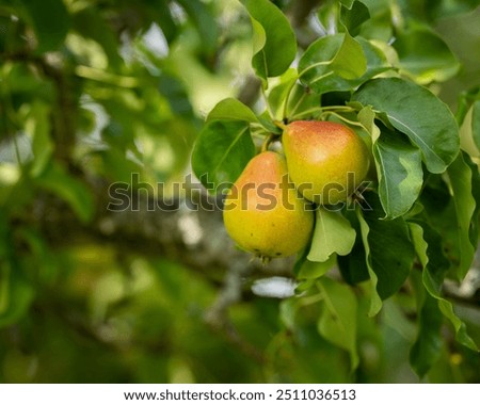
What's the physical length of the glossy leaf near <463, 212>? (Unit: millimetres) 89 mm
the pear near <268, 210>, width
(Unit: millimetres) 59 mm
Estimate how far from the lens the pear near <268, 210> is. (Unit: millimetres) 851 mm
